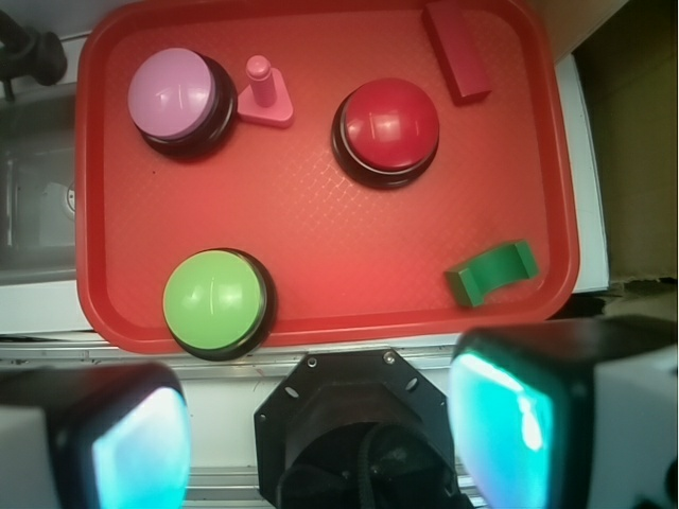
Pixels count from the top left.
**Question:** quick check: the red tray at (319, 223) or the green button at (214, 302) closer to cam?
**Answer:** The green button

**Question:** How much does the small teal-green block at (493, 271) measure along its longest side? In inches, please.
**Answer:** 2.7 in

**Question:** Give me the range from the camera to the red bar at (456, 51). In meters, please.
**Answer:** 0.289 m

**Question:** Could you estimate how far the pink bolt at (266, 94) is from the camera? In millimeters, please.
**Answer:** 273 mm

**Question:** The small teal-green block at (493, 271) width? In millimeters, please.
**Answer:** 32 mm

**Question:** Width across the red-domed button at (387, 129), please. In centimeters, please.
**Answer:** 7.5 cm

